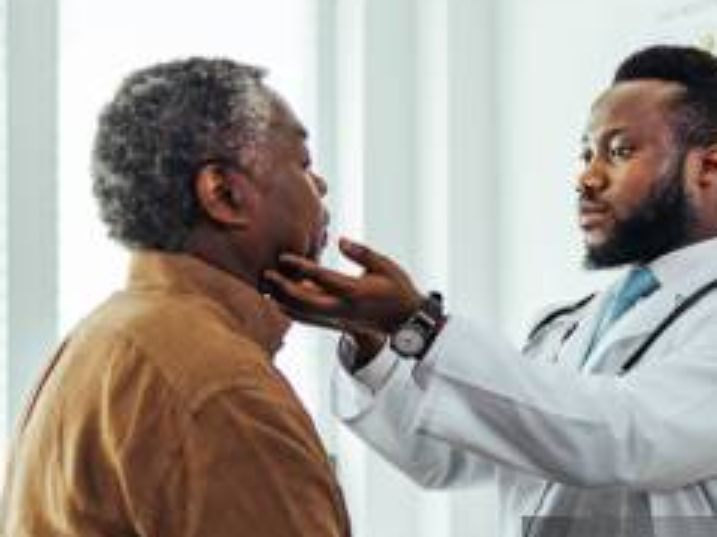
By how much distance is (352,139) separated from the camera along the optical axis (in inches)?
143

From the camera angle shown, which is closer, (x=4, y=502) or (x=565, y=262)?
(x=4, y=502)

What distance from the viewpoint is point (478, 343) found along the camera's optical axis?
1.83 m

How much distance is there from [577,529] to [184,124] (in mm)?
727

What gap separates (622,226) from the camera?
2101 mm

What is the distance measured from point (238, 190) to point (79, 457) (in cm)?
31

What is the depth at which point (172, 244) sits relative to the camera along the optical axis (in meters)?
1.63

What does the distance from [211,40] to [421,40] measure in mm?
442

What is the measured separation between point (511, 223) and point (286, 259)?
6.25 feet

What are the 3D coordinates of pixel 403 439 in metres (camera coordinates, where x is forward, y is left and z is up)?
(1.94, -0.05, -0.19)

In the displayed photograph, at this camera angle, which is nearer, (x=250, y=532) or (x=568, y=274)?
(x=250, y=532)

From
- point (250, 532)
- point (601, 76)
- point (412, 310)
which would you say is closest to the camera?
point (250, 532)

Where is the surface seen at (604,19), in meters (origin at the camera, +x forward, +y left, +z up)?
(3.27, -0.46, 0.47)

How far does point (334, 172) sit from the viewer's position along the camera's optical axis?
12.1 feet

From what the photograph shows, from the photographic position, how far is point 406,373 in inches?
72.1

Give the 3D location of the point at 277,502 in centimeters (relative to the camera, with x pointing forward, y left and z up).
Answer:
(143, 7, -20)

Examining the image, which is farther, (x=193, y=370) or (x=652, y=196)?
(x=652, y=196)

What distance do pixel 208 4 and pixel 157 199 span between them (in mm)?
2056

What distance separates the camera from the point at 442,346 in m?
1.82

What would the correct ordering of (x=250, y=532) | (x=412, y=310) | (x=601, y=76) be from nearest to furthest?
(x=250, y=532) → (x=412, y=310) → (x=601, y=76)

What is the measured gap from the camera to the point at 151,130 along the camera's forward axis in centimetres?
161

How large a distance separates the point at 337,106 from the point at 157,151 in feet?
6.94

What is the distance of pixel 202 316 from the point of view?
1.53m
